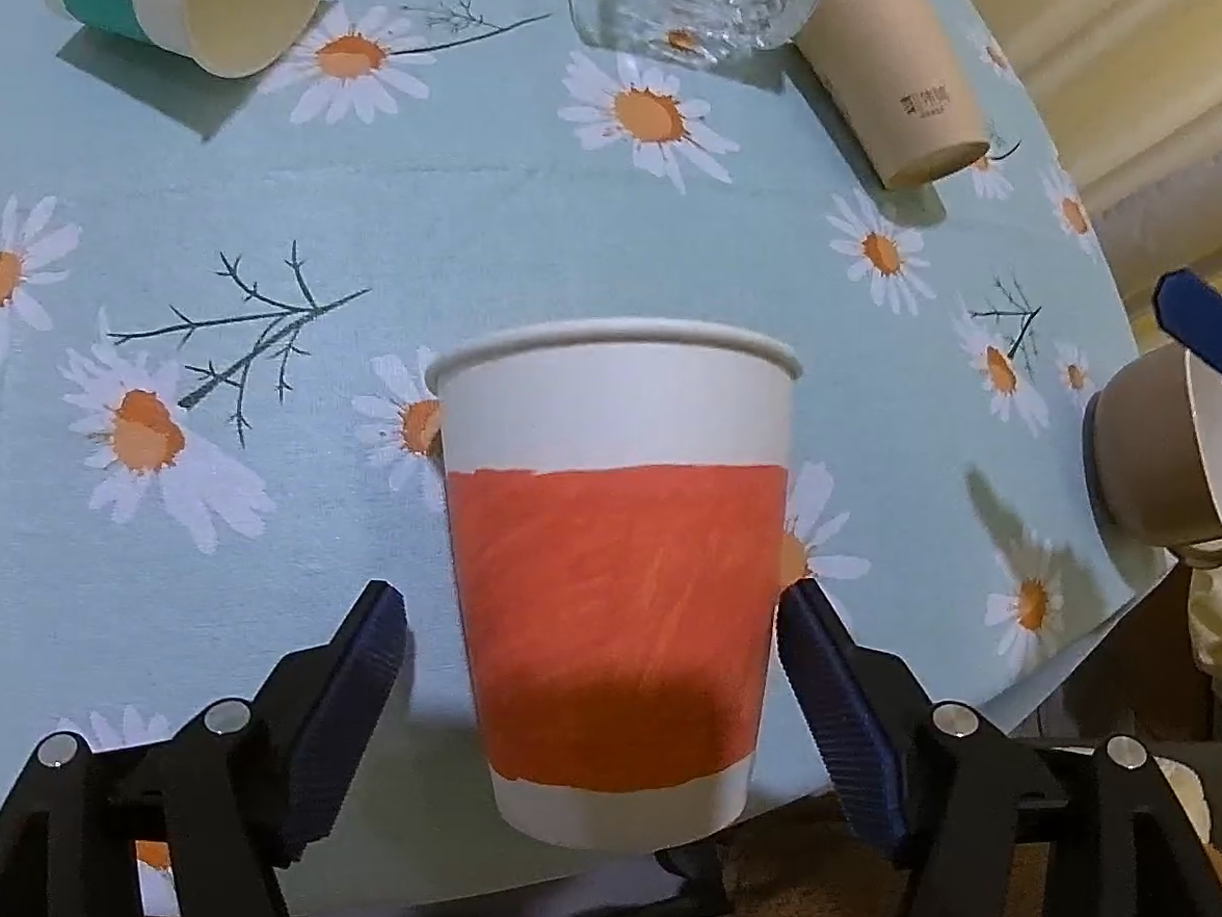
Suppose this photo were printed on window glass so it reads correctly from indoors. Seen from outdoors, is the orange-sleeved paper cup located at [618, 457] to the right or left of the tan cup located at [872, 40]? right
Which direction, left or right, is a sideways-moving arm going if it passes over the orange-sleeved paper cup located at [618, 457] before the tan cup located at [872, 40]? right
